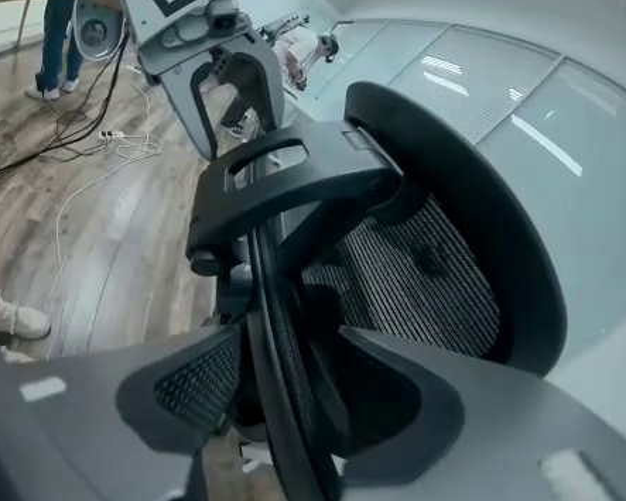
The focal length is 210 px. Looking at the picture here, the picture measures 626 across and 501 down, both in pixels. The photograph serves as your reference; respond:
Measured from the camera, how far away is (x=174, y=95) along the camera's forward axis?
0.450 feet

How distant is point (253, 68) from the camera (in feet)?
0.561

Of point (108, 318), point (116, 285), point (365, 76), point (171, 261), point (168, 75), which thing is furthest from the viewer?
point (365, 76)

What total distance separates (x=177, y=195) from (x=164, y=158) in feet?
1.201

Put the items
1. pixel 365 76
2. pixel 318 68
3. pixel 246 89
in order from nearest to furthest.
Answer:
pixel 246 89 → pixel 365 76 → pixel 318 68

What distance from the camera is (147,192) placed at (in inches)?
41.04

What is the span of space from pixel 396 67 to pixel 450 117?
930 millimetres

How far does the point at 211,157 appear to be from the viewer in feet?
0.600

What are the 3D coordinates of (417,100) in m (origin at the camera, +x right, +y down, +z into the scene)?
(0.813, -1.088, 1.309)

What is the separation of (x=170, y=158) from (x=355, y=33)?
10.193 feet

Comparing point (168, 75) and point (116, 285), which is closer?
point (168, 75)

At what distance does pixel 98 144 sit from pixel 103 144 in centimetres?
4.0

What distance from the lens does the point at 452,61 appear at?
3.635ft

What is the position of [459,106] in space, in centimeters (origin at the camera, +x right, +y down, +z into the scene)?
(97.2, -88.5, 106.6)

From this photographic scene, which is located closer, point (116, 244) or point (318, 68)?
point (116, 244)

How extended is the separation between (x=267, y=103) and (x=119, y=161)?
1.437 m

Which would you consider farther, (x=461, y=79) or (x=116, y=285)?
(x=461, y=79)

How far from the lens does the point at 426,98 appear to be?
4.125 ft

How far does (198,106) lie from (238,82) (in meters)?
0.078

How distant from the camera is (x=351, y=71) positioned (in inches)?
79.20

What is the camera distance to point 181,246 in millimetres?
1076

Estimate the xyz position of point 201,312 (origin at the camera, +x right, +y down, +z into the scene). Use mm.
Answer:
(-551, 324, 979)

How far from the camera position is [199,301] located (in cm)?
100.5
